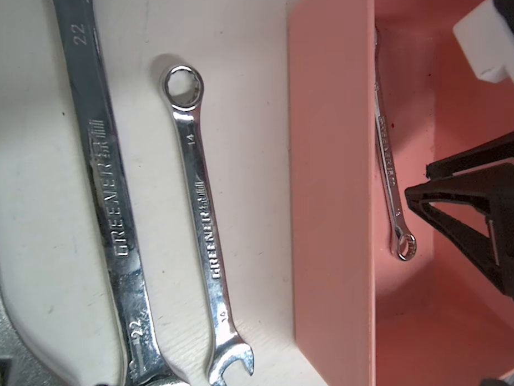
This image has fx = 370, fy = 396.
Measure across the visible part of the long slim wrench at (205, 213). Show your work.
Real size ~ 16.1 cm
Edges: (182, 65), (230, 363)
Apparent size = sqrt((230 - 182)**2 + (363 - 65)**2) = 302 px
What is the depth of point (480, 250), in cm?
21.5
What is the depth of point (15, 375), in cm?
16.2
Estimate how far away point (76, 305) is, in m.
0.181
